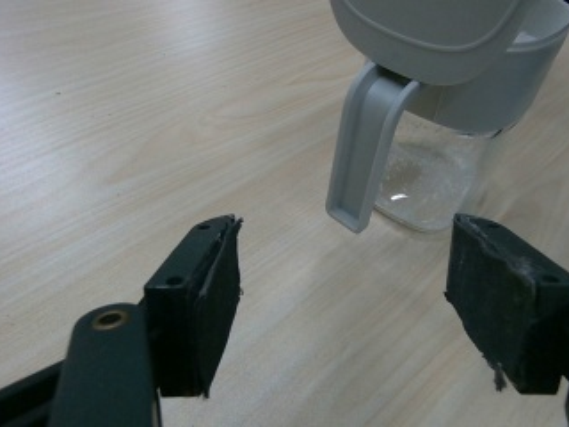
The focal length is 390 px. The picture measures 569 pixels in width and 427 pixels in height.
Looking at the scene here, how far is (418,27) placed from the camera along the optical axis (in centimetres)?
12.0

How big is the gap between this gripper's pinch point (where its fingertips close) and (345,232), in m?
0.10

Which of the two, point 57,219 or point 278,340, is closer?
point 278,340

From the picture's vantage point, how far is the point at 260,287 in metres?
0.18

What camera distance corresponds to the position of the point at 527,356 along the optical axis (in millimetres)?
67

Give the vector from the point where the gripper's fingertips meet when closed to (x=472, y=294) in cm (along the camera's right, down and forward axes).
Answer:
(2.4, 1.1, -2.7)

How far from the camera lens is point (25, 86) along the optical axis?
30.3 centimetres

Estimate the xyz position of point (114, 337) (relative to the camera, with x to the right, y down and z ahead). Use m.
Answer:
(-0.027, 0.020, 0.064)

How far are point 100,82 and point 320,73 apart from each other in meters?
0.17

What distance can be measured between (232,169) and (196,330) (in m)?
0.18

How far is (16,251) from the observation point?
197 mm

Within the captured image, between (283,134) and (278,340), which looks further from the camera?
(283,134)

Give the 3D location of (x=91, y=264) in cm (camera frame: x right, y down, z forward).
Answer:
(-9.2, 2.4, 19.3)

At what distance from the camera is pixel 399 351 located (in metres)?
0.16

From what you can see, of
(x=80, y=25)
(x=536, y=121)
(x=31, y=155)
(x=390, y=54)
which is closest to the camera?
(x=390, y=54)

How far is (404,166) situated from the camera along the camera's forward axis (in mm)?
206

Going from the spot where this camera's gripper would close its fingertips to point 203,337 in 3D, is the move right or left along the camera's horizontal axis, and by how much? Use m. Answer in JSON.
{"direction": "left", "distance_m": 0.034}

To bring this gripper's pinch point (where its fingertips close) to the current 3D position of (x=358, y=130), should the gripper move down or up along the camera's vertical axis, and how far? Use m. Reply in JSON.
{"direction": "up", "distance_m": 0.041}

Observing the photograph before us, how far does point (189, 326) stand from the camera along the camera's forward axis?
0.07 metres

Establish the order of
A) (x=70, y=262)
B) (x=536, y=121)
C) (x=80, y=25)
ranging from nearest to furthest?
(x=70, y=262) → (x=536, y=121) → (x=80, y=25)

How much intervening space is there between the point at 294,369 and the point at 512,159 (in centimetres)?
20.3

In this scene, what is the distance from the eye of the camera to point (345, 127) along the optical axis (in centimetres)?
15.2

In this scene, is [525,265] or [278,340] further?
[278,340]

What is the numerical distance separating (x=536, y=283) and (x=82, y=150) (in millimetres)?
258

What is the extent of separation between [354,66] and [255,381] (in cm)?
27.5

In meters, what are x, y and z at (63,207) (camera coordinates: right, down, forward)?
(-0.119, -0.003, 0.218)
